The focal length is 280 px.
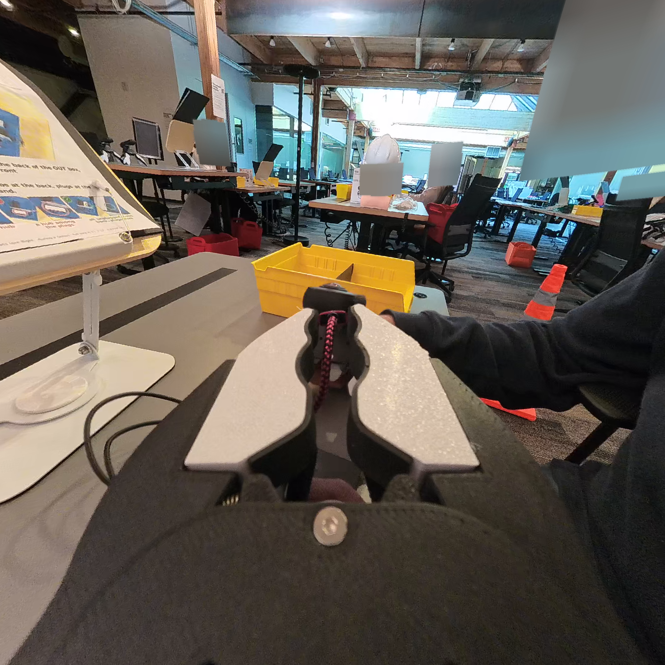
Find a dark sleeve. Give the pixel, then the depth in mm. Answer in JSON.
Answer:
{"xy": [522, 360], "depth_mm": 354}

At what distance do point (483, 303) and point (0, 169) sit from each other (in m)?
3.002

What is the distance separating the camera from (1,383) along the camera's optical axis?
1.109 feet

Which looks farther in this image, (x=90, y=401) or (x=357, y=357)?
(x=90, y=401)

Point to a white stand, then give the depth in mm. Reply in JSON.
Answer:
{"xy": [72, 388], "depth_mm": 331}

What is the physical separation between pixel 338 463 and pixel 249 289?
494 mm

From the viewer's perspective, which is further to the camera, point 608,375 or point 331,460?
point 608,375

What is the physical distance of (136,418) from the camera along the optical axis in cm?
31.6

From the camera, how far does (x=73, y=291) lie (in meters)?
2.106

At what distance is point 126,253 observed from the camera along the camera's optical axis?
12.73 inches

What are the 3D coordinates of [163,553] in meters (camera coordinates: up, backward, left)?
(-0.036, -0.046, 0.028)

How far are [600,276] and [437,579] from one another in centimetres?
278.9

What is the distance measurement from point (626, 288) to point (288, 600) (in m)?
0.424

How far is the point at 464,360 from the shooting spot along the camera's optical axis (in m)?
0.362

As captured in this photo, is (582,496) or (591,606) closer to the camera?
(591,606)

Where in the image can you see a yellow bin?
[334,277]

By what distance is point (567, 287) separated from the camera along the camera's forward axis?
3.289m

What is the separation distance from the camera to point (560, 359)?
347 millimetres

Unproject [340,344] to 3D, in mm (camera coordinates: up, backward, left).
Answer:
(-12, -300, -8)

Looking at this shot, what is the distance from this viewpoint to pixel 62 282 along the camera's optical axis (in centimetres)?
223.3
